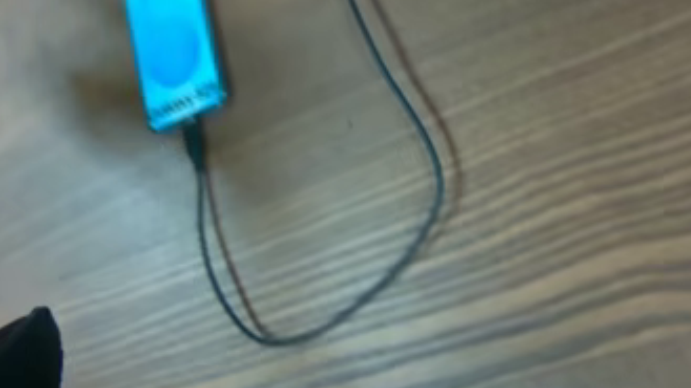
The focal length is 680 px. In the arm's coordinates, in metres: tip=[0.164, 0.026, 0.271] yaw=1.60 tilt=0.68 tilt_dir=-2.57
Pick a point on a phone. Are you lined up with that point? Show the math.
Phone: pixel (181, 82)
Spot straight below the gripper: (601, 243)
Error right in the image ≈ -0.274 m
Error up in the image ≈ 0.099 m
Image right, in the arm's axes = (cos(yaw), sin(yaw)) = (cos(1.60), sin(1.60)) = (-0.029, 1.000)
Image up, in the arm's axes = (-sin(yaw), cos(yaw)) = (-1.000, -0.029)
Move = error right * image right + error up * image up = -0.274 * (-0.029, 1.000) + 0.099 * (-1.000, -0.029) = (-0.091, -0.277) m
Goal = tip + move = (0.164, 0.026) + (-0.091, -0.277) = (0.073, -0.251) m
Length of the move = sqrt((-0.091)^2 + (-0.277)^2) = 0.292 m
Lined up (within 0.02 m)? 0.292 >= 0.02, so no
